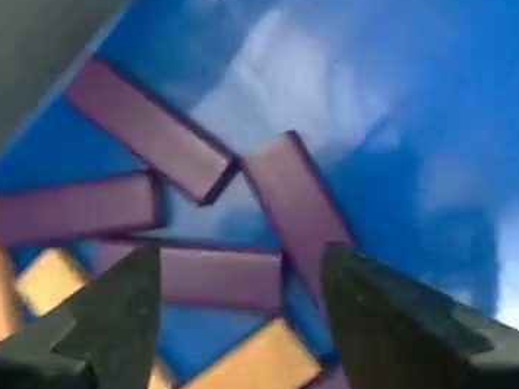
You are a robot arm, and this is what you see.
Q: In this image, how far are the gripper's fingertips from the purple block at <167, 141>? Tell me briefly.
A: Around 8.8 cm, I'd say.
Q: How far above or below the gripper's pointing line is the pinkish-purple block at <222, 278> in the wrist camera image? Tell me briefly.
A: 4.2 cm down in the tool frame.
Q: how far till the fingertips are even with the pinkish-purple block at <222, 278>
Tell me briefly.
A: 6.2 cm or so.
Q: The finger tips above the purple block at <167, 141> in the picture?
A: No.
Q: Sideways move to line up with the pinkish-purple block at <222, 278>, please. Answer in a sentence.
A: I'd say 0.3 cm to the left.
